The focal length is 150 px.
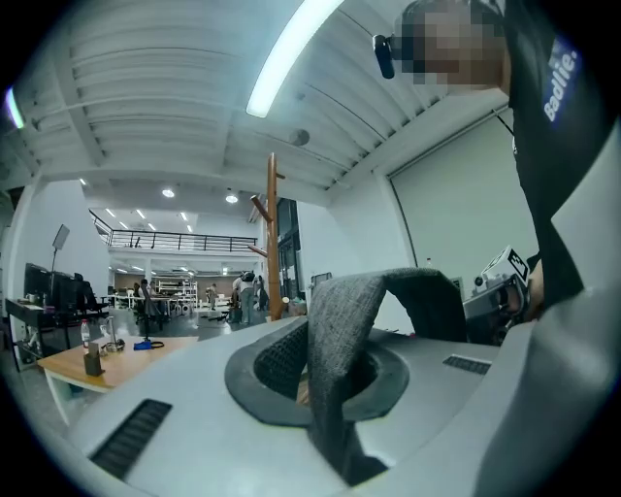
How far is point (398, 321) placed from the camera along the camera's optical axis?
1.543m

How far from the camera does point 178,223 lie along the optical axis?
5363 mm

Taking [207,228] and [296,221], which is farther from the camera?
[207,228]

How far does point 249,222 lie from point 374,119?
709.8cm

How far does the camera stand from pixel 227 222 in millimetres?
6673

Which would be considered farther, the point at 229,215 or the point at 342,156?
the point at 229,215

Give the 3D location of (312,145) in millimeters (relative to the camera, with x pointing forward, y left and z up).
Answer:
(1696, -26, 1322)

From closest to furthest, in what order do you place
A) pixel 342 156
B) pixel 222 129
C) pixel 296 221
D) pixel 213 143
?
pixel 222 129
pixel 213 143
pixel 342 156
pixel 296 221

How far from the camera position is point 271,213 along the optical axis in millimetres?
467

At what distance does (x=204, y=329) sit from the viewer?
2.772 meters

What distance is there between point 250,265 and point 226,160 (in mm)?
5608

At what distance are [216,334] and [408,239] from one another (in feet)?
12.762

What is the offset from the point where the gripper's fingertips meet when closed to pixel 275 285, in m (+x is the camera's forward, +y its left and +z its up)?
(0.293, 0.110, -0.060)

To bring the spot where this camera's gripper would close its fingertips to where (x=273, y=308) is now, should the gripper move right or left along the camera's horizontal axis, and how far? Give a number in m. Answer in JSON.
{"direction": "left", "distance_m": 0.113}

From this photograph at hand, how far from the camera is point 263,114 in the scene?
960 millimetres

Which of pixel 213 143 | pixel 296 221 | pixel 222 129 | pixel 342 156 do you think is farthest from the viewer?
pixel 296 221

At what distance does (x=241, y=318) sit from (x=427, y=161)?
5.237 meters

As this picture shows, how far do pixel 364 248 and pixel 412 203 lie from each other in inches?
37.07

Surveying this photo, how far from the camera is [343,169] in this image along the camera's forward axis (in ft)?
7.210

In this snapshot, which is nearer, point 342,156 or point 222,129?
point 222,129

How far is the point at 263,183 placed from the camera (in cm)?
201.9

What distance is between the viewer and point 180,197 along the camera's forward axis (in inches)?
193.50

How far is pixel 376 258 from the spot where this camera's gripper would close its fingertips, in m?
2.045

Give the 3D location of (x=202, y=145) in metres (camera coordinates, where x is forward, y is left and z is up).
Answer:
(1.337, 1.330, 1.238)

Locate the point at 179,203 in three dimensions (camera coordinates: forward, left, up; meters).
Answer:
(4.925, 5.620, 1.836)

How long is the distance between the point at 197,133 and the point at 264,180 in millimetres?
1092

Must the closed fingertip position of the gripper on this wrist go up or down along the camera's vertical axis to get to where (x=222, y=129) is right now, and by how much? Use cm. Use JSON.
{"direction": "up", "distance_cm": 128.1}
